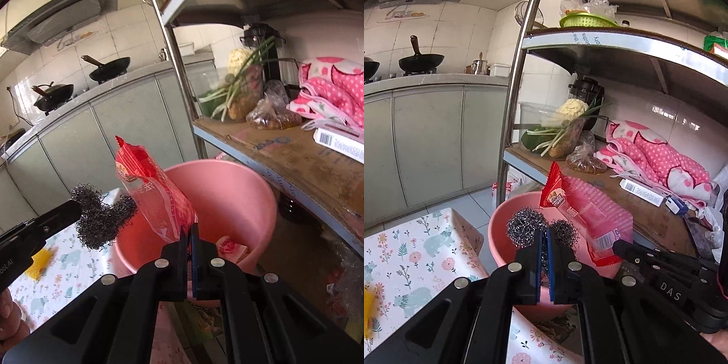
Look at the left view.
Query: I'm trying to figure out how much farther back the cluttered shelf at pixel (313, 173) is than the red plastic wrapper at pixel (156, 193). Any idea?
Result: ~5.9 cm
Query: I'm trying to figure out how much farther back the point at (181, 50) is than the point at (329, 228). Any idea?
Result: ~60.6 cm
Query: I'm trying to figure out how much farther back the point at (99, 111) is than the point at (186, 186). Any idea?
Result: ~49.6 cm
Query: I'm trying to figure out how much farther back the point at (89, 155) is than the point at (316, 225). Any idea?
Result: ~48.0 cm
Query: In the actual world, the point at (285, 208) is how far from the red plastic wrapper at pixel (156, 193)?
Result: ~58.1 cm
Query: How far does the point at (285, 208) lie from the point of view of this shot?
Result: ~54.5 cm
